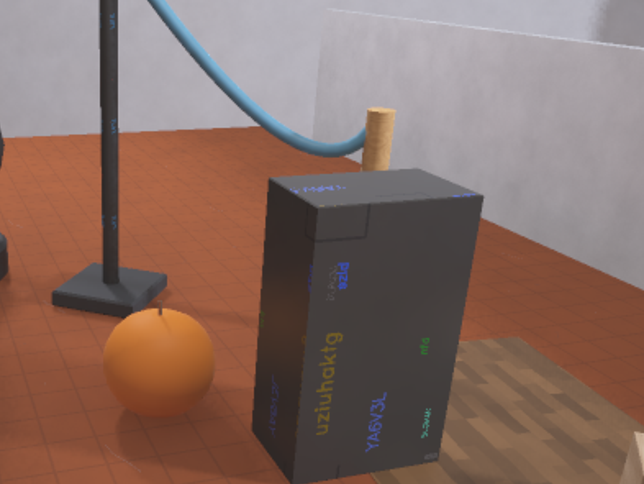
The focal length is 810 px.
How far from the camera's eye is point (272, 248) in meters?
0.475

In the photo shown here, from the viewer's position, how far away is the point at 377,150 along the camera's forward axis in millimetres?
622

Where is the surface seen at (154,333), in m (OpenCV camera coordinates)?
(-0.105, 0.058, 0.503)

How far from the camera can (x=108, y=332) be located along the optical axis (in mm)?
647

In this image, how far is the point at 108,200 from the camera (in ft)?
2.229

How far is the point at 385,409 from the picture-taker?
0.486 meters

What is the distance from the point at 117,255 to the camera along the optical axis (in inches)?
27.53

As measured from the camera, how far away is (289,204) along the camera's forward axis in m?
0.451

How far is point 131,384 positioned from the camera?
49.6 cm

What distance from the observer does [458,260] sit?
473 mm
